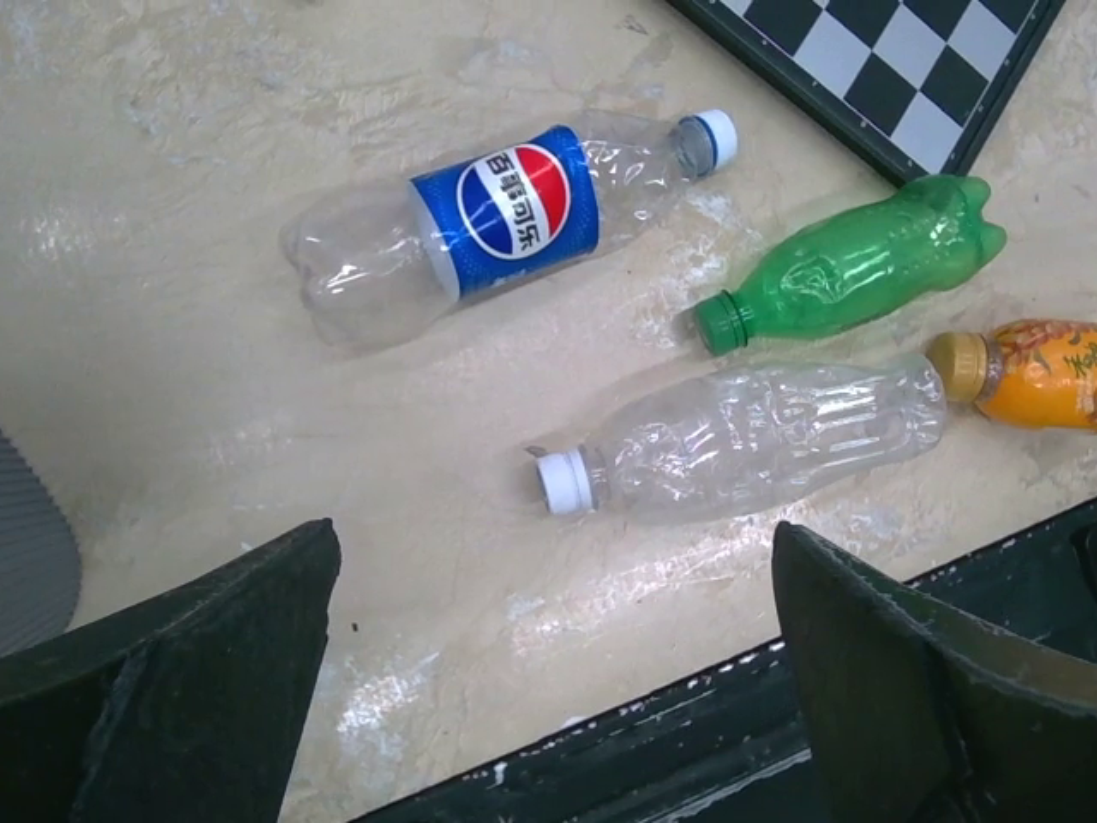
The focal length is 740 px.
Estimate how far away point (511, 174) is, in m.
0.324
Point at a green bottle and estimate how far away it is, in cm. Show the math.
Location: (859, 261)
Opposite edges: (698, 333), (981, 214)
Size in the image = √((981 - 698)² + (333 - 214)²) = 307 px
Physical size ≈ 15.8 cm
Distance from the camera = focal length · physical size / size in the image = 740 · 15.8 / 307 = 38.1 cm
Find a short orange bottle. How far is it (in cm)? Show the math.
Location: (1073, 374)
Opposite edges: (1047, 428), (1056, 320)
Size in the image = √((1056 - 1047)² + (428 - 320)²) = 108 px
Physical size ≈ 5.8 cm
Distance from the camera = focal length · physical size / size in the image = 740 · 5.8 / 108 = 39.7 cm
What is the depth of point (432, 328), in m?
0.369
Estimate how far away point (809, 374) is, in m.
0.389
